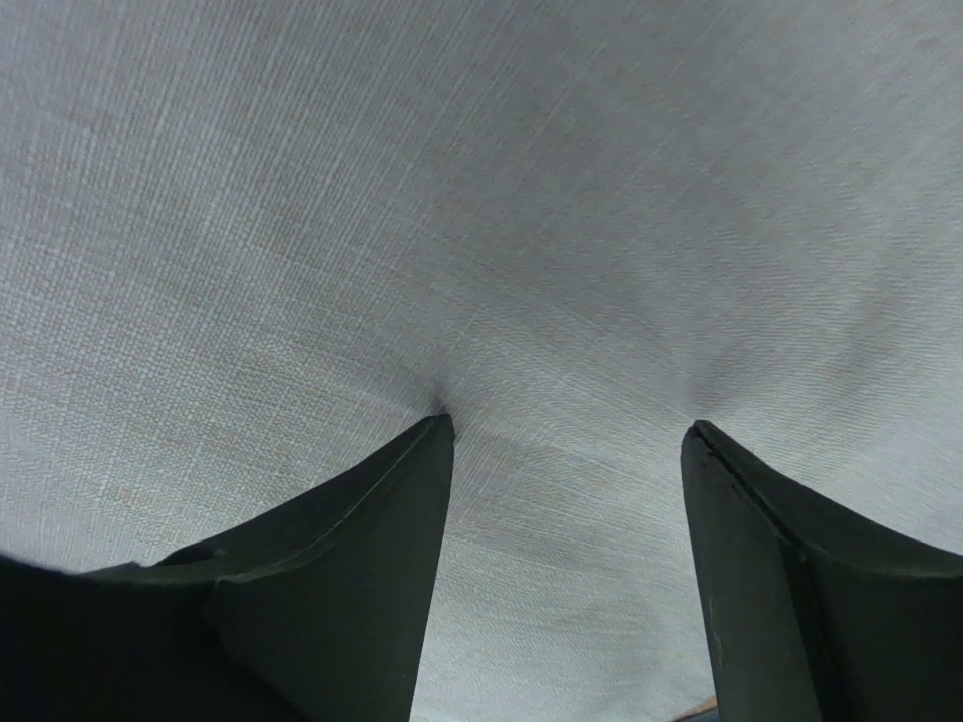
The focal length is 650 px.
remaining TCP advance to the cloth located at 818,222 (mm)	24
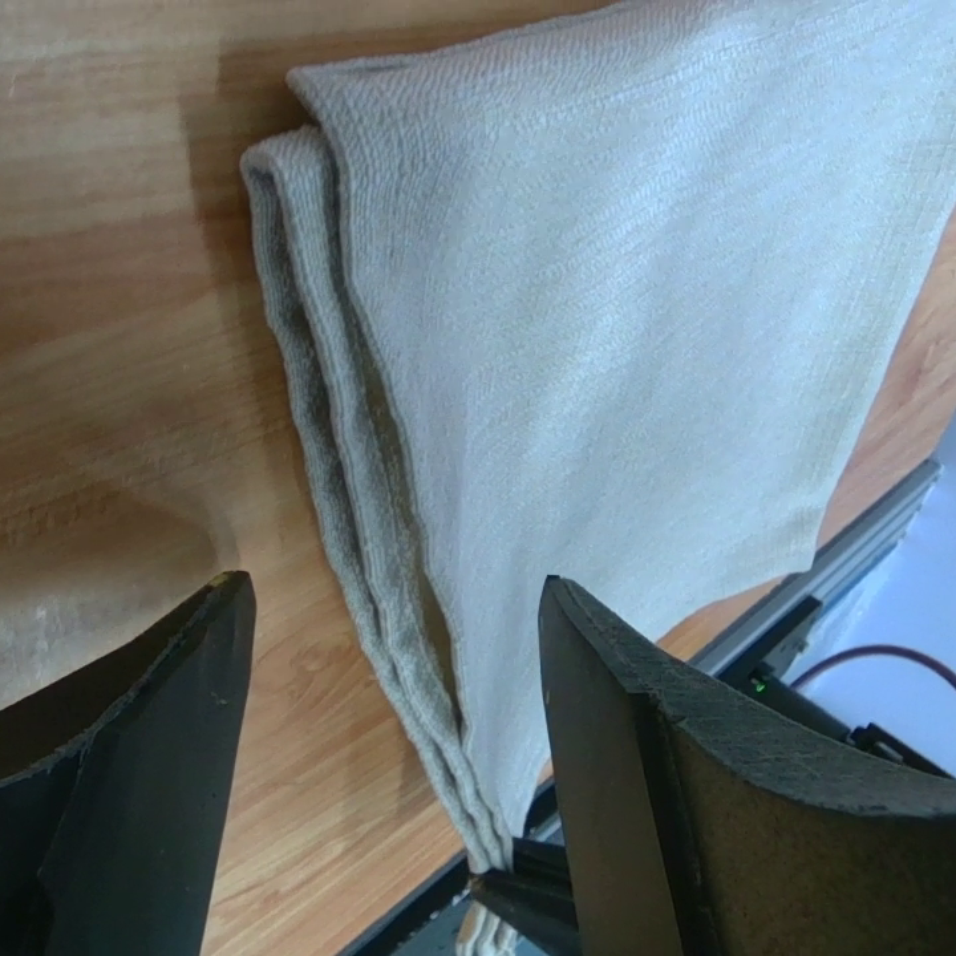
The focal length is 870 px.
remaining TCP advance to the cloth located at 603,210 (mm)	60
